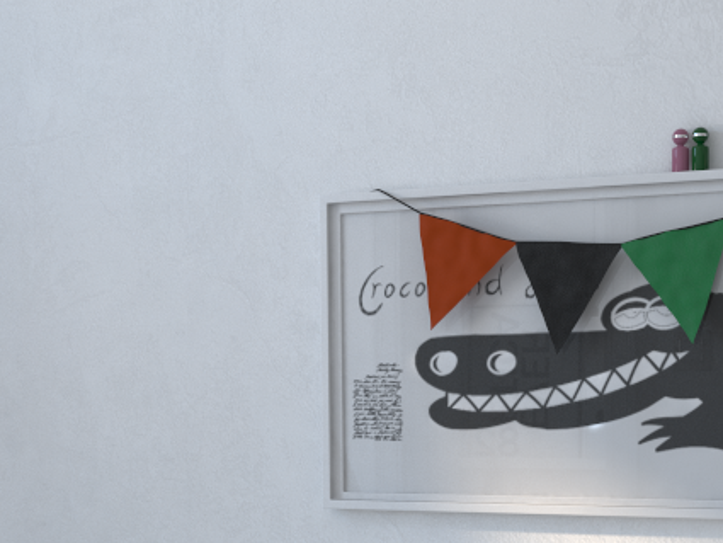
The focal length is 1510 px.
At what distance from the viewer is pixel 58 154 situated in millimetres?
2631

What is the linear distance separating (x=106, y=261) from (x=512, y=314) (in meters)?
0.74

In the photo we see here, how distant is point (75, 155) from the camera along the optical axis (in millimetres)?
2616

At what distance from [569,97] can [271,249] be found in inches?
21.1

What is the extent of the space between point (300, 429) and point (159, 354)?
290 millimetres

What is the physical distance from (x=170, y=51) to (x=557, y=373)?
2.81 ft

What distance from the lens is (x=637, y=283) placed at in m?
2.18

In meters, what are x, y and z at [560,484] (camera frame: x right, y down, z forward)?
(0.29, 0.31, 2.20)

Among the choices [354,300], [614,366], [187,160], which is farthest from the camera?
[187,160]

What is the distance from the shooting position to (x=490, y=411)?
2257mm

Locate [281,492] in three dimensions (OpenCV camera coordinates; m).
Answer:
(-0.13, 0.36, 2.42)

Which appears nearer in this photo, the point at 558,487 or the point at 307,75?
the point at 558,487

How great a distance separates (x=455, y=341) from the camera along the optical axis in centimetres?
229

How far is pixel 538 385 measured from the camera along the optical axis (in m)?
2.23

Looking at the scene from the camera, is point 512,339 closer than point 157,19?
Yes

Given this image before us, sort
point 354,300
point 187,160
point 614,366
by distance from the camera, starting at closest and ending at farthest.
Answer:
point 614,366, point 354,300, point 187,160

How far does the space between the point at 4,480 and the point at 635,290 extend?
1.17 metres

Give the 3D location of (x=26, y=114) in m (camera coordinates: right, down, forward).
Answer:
(-0.58, -0.27, 2.66)

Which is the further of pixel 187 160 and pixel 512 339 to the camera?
pixel 187 160

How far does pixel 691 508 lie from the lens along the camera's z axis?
213cm

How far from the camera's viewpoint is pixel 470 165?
91.4 inches

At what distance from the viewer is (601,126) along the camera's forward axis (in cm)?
224

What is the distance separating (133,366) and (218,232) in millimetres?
274
